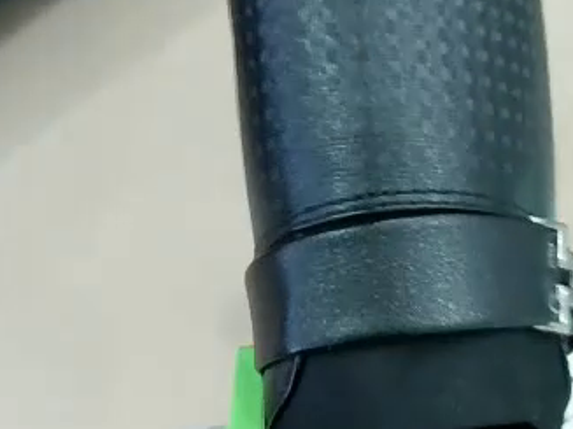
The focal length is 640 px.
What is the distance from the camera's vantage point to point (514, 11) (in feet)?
0.393

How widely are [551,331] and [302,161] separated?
0.056m

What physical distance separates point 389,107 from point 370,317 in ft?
0.121

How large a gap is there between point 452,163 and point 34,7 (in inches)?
14.91

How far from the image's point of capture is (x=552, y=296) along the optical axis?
4.33 inches

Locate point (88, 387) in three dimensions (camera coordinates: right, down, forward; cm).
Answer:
(-13.1, 11.5, 39.9)

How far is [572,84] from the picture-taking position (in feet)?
1.235

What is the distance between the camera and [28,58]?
401 mm

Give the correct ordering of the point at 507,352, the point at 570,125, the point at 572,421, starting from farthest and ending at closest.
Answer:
the point at 572,421
the point at 570,125
the point at 507,352

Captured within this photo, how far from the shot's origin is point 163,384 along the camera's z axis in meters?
0.395

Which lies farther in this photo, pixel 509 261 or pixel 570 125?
pixel 570 125

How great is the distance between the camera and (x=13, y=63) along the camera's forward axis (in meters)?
0.401

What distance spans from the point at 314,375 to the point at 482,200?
0.139ft

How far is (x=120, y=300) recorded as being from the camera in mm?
397

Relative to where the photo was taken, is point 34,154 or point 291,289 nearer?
point 291,289

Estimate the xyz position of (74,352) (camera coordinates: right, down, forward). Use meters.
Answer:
(-0.140, 0.092, 0.400)

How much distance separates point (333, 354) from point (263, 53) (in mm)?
58

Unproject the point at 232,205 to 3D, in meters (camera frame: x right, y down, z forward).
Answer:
(-0.033, -0.005, 0.392)

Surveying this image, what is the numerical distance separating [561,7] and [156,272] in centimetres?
31.4

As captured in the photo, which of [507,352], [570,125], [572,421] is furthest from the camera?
[572,421]

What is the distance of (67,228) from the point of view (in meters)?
0.399

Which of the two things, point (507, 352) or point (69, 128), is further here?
point (69, 128)

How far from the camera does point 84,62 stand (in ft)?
1.305
